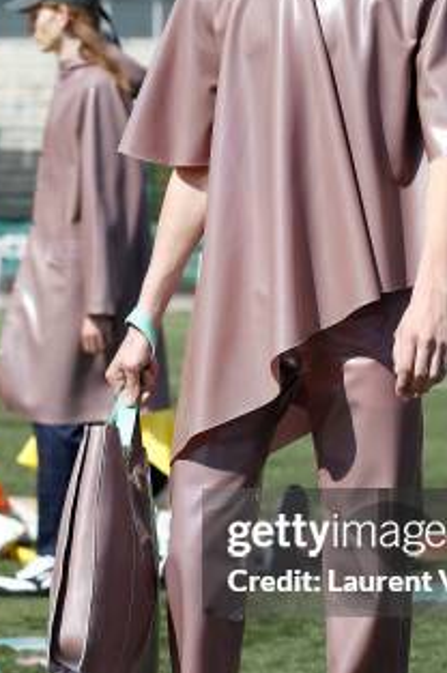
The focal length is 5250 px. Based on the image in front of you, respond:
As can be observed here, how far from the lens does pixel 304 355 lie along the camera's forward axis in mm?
8302

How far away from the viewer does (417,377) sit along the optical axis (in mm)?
7987

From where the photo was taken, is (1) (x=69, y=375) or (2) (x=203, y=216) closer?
(2) (x=203, y=216)

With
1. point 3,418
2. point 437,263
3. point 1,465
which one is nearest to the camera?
point 437,263

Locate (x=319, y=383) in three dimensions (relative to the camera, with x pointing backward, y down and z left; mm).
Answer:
(-8324, 75, -152)

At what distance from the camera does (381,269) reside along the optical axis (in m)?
8.16

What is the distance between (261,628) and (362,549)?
23.2 feet

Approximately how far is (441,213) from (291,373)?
16.4 inches

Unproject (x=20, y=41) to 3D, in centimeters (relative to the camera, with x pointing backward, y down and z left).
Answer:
(-7325, -411, 283)

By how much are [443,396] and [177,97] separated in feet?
87.6

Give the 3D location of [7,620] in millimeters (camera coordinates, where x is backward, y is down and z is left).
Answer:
(-15131, 817, 622)

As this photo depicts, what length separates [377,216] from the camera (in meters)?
8.19

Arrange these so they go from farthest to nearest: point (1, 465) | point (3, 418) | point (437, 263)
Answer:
point (3, 418) > point (1, 465) > point (437, 263)

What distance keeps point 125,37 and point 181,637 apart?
6847 cm

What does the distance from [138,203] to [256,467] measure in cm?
749

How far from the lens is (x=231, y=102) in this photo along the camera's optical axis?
27.4ft

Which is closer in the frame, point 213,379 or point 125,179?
point 213,379

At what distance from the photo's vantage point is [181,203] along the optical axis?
8.65 m

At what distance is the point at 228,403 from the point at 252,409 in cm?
5

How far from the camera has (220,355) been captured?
824 centimetres

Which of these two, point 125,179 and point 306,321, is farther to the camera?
point 125,179

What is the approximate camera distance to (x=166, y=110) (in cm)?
856

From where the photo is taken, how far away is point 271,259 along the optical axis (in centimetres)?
816
